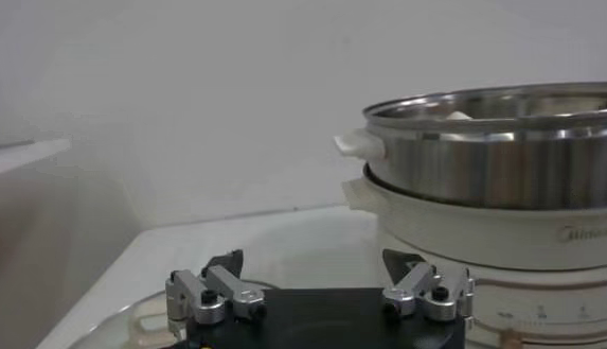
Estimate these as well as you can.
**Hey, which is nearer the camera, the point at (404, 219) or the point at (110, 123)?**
point at (404, 219)

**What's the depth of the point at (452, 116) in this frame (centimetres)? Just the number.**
45.1

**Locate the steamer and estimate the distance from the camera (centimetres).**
(504, 178), 27.1 cm

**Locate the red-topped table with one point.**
no red-topped table in this image

